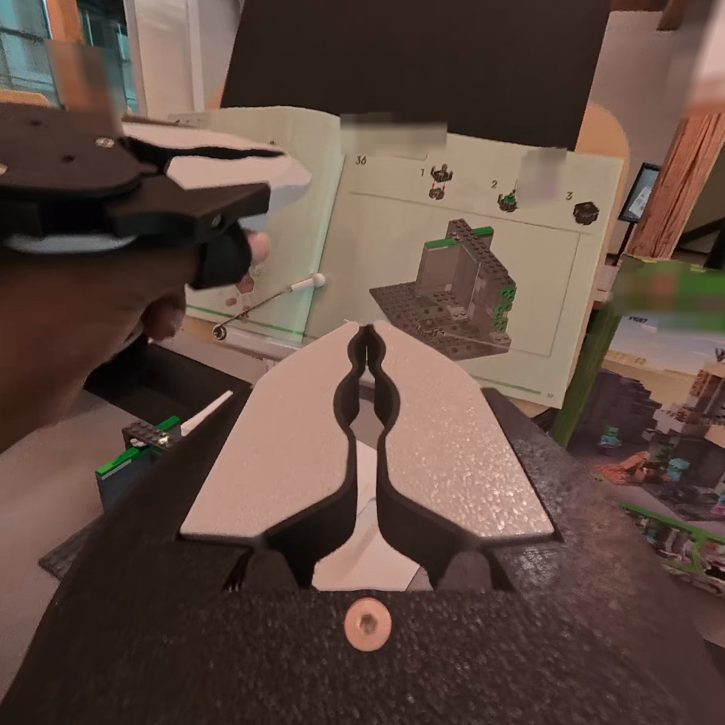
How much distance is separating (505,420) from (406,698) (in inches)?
2.20

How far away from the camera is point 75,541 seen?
0.329 m

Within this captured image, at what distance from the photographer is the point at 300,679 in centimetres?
4.6

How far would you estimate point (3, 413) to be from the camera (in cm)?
14.3

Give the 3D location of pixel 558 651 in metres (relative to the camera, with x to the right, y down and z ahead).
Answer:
(0.024, 0.035, 0.048)

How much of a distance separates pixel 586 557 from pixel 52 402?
0.186 meters

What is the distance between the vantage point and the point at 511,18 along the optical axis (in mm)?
273

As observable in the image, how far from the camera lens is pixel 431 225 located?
0.283 meters

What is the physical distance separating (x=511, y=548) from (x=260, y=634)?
0.129ft

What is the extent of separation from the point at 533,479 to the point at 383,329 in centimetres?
6.2

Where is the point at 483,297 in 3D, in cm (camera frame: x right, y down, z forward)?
(8.7, -4.8, 27.7)

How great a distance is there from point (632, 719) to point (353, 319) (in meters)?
0.266

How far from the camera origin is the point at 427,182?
0.930 ft

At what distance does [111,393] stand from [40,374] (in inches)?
16.52

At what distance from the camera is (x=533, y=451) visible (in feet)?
0.259

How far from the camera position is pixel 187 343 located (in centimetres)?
65.3

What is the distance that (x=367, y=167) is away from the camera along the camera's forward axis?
29.3 cm

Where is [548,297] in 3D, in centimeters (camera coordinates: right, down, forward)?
(13.0, -4.6, 26.8)
